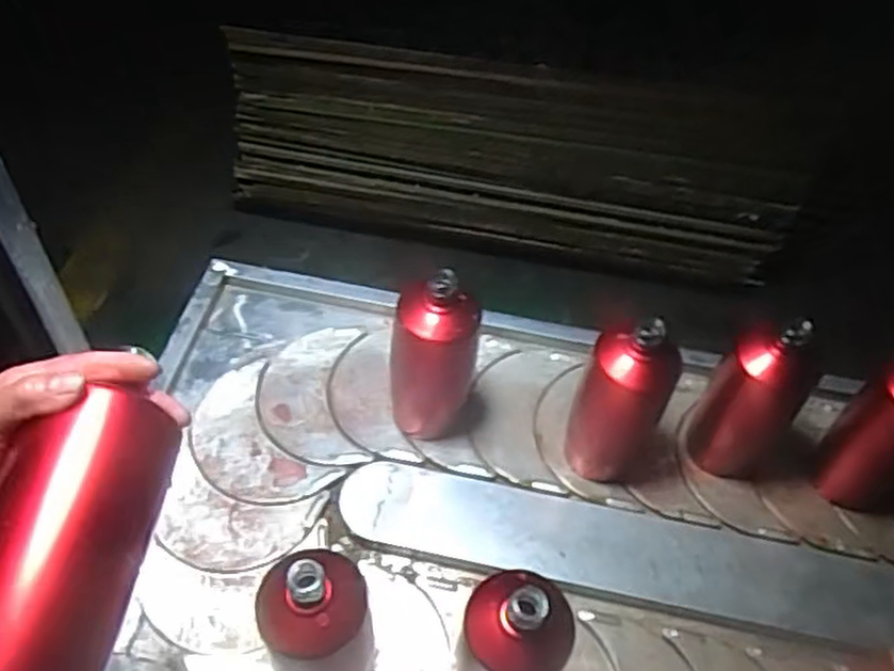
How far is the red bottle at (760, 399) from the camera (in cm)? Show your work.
Endpoints: (805, 318), (706, 472)
Physical span ≈ 18.3 cm
Span in pixels = sqrt((805 - 706)^2 + (472 - 318)^2) = 183 px
Focal length ≈ 800 px
Distance = focal length * physical span / span in pixels = 800 * 18.3 / 183 = 80.0 cm
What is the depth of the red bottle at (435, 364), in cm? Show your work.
Endpoints: (443, 267), (426, 439)
Physical span ≈ 17.2 cm
Span in pixels = sqrt((443 - 426)^2 + (439 - 267)^2) = 173 px
Distance = focal length * physical span / span in pixels = 800 * 17.2 / 173 = 79.5 cm
